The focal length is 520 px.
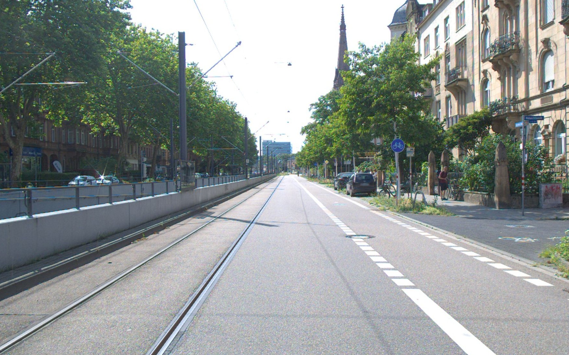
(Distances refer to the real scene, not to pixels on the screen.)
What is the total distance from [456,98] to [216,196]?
2425cm

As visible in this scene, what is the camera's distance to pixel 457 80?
135 ft

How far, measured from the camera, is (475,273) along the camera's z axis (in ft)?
26.7

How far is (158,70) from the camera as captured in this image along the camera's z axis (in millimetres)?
58490

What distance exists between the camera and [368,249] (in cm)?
1073

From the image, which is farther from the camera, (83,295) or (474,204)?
(474,204)

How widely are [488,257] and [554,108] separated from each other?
21.9m

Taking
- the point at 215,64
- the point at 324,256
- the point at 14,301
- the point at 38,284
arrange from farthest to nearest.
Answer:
the point at 215,64 > the point at 324,256 > the point at 38,284 > the point at 14,301

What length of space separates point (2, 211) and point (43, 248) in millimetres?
15596

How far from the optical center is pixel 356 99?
83.8 ft

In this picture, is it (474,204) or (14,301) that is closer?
(14,301)

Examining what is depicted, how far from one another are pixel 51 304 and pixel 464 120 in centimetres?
3322

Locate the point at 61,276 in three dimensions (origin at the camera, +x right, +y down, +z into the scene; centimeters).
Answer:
(-346, 146, 815)

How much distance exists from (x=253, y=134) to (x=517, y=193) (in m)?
37.2

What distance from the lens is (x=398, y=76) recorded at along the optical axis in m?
22.5

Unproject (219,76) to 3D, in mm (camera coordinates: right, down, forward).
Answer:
(-2676, -3959, 21504)

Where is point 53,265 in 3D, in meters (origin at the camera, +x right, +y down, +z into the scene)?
(-3.63, 1.32, 8.25)

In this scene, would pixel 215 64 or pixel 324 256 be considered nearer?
pixel 324 256

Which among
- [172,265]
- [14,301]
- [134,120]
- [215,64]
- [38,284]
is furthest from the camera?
[134,120]

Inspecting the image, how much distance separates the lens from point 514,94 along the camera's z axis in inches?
1290

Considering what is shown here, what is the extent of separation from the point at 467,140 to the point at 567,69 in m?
9.94

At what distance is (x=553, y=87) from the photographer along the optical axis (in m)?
28.5

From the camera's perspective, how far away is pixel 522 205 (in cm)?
2097
